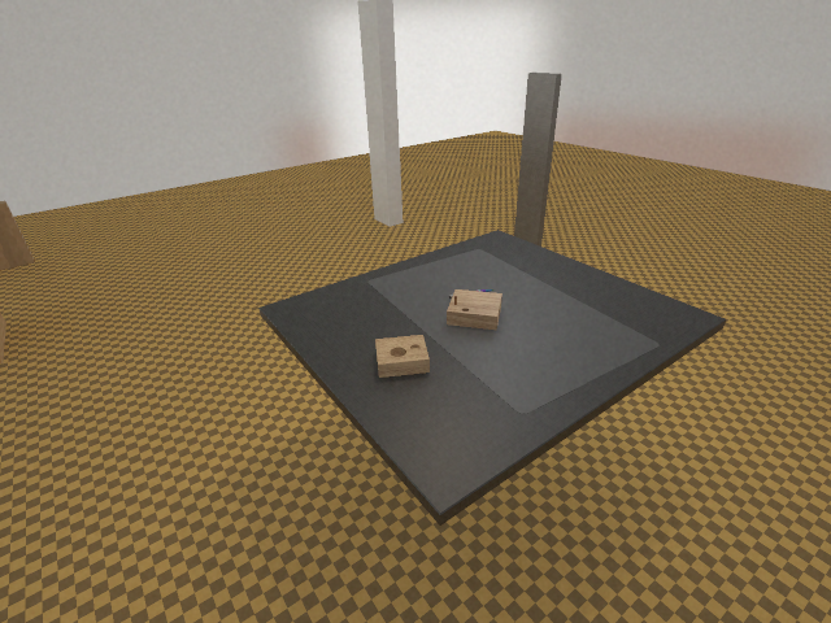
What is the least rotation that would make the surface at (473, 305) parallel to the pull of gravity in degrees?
Approximately 89 degrees
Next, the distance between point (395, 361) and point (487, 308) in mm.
Approximately 289 mm
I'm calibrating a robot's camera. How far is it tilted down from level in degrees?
Approximately 31 degrees
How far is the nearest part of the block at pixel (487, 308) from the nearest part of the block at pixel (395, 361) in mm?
Approximately 108 mm
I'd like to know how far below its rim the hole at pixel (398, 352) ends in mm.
Approximately 17 mm
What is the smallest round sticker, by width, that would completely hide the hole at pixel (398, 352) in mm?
Approximately 35 mm
